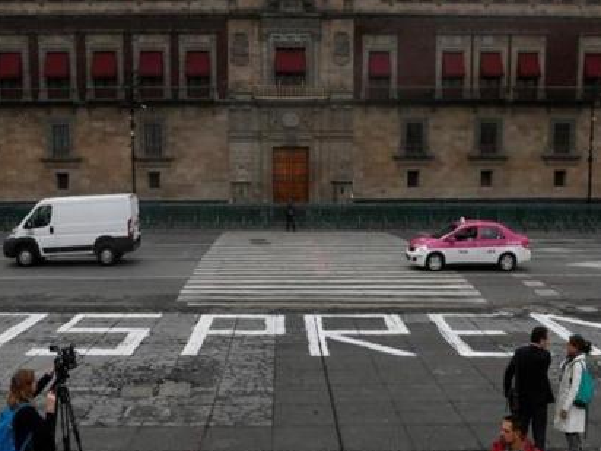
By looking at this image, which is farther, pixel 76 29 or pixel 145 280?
pixel 76 29

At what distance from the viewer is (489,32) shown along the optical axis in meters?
48.9

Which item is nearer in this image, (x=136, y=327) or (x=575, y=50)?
(x=136, y=327)

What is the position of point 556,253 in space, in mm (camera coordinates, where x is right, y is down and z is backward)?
(9905, 1077, -30693)

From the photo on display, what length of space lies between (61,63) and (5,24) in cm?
416

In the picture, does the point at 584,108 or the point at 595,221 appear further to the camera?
the point at 584,108

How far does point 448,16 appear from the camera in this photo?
48.7 metres

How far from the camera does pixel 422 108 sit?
160 feet

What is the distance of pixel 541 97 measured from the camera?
49.1m

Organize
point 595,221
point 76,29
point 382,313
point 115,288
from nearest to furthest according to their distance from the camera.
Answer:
point 382,313 → point 115,288 → point 595,221 → point 76,29

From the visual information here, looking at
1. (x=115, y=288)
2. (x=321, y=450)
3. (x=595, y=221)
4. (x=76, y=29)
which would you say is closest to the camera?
(x=321, y=450)

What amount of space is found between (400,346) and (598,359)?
364cm

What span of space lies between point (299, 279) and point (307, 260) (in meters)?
4.46

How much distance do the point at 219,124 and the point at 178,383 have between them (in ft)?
120

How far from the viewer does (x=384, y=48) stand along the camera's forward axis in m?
48.4

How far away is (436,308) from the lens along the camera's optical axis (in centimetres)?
1951

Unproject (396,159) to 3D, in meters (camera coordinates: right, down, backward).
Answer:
(5.82, -3.98, -48.61)

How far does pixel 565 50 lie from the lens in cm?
4916

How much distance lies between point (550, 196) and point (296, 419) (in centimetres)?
4156

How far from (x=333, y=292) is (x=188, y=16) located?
101 feet

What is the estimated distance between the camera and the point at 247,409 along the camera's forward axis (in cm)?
1140

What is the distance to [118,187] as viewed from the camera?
48.4 m

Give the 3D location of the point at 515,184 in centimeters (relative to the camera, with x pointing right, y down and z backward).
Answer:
(1328, -251, -4912)
